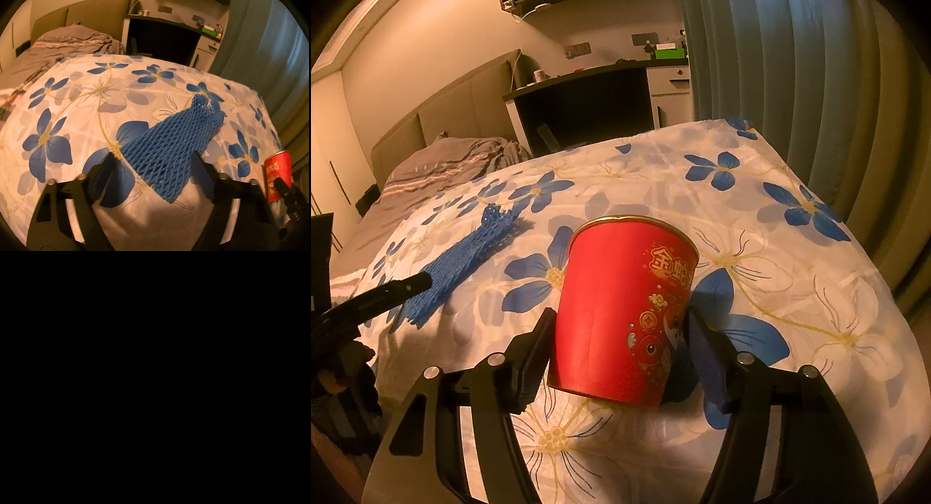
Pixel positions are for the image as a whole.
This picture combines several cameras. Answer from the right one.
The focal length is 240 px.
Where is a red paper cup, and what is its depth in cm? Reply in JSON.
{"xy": [625, 310], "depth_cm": 9.4}
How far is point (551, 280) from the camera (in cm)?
18.7
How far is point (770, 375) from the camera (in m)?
0.062
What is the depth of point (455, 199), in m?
0.378
